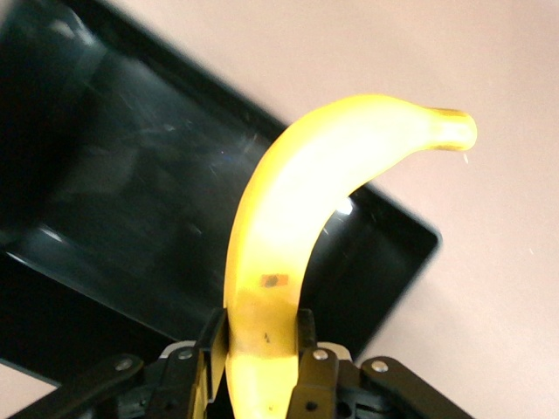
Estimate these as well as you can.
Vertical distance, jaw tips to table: 179 millimeters
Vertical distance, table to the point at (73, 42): 22 millimeters
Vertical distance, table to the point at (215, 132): 0 millimeters
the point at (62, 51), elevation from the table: 30 millimeters
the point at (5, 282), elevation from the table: 29 millimeters
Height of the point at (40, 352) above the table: 74 millimeters
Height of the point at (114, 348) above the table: 36 millimeters
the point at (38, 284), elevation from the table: 16 millimeters
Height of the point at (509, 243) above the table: 0 millimeters
